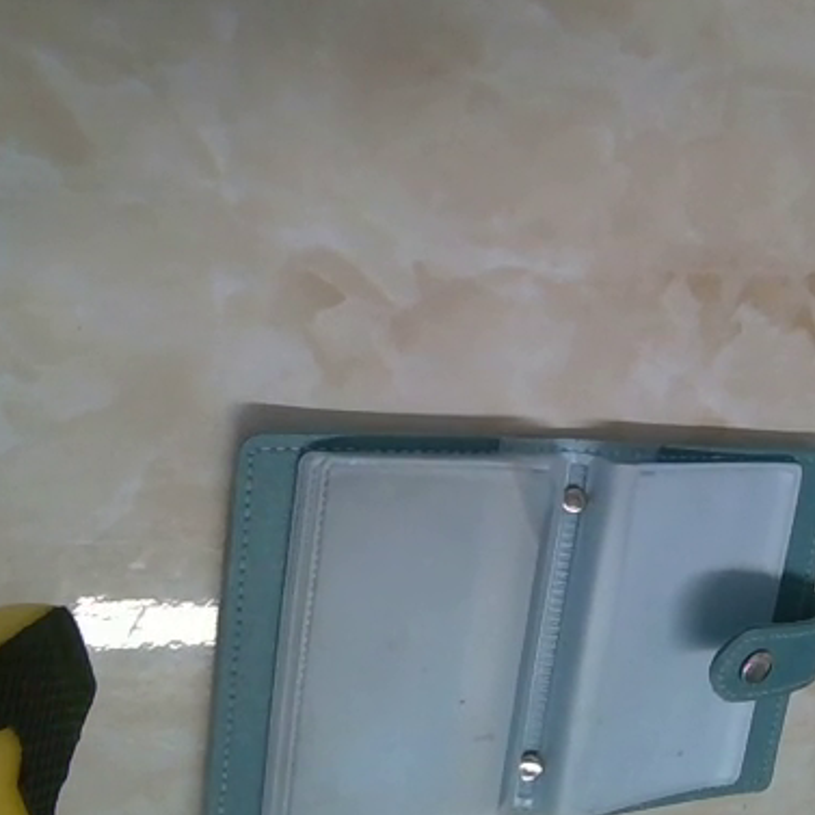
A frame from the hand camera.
gap between jaw tips and the teal-blue folding card holder located at <465, 660> in cm? Answer: 11.1
